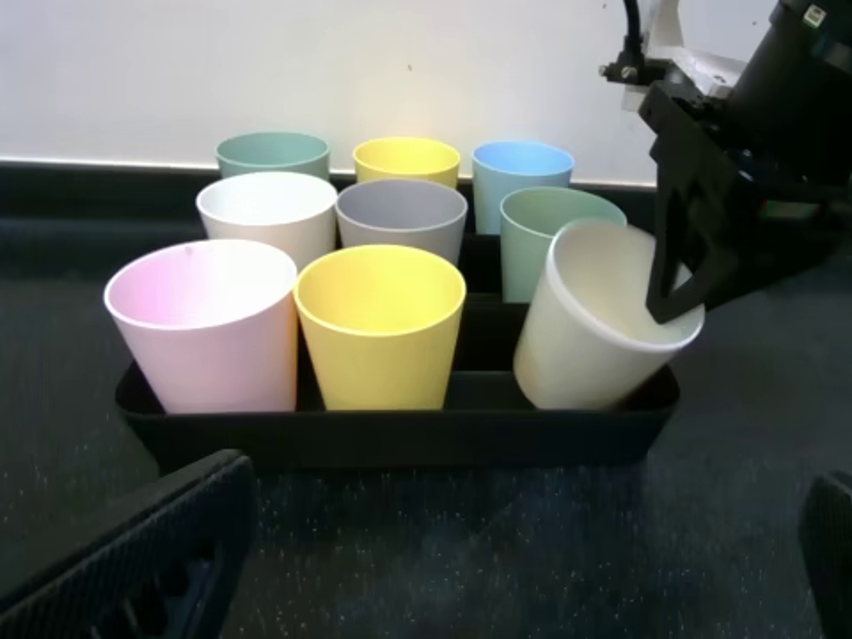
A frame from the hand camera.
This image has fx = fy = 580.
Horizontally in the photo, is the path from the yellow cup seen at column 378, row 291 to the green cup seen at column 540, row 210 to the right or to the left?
right
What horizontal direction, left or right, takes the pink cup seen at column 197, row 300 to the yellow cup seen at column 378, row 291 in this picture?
right
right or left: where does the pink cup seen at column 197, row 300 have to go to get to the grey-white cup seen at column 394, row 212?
right
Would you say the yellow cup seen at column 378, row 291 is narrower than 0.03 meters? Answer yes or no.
no
